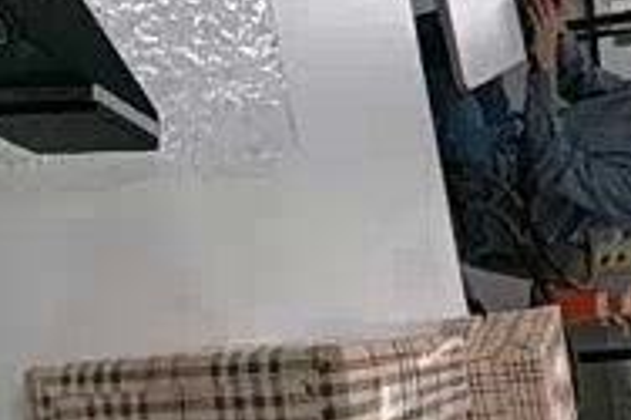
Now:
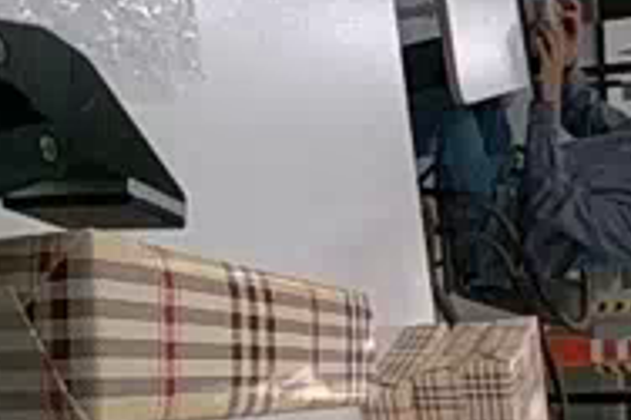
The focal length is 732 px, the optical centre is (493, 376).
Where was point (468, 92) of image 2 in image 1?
[470, 75]
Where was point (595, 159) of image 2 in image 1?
[593, 123]
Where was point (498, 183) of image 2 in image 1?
[498, 152]
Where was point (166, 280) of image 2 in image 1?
[368, 361]
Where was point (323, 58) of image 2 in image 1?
[366, 99]
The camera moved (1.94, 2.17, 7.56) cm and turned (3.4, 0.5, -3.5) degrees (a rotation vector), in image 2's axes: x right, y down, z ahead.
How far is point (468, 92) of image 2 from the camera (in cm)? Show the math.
Same point in image 1: (470, 75)
Lens distortion: small
Corrected for the turn = (470, 75) rotated by (-3.4, -0.5, 3.5) degrees = (481, 124)
Parallax in y = 124 - 92 = 32 px
Pixels from centre = 124 - 376 = -252 px
Depth = (focal length × move down - pixels from centre × move ahead) / parallax = (732 × 2.17 - (-252) × 7.56) / 32 = (1588.44 - (-1905.12)) / 32 = 3493.56 / 32 = 109.2 cm
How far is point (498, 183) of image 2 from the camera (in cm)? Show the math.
Same point in image 1: (498, 152)
Lens distortion: small
Corrected for the turn = (498, 152) rotated by (-3.4, -0.5, 3.5) degrees = (504, 199)
Parallax in y = 199 - 183 = 16 px
Pixels from centre = 199 - 376 = -177 px
Depth = (focal length × move down - pixels from centre × move ahead) / parallax = (732 × 2.17 - (-177) × 7.56) / 16 = (1588.44 - (-1338.12)) / 16 = 2926.56 / 16 = 182.9 cm
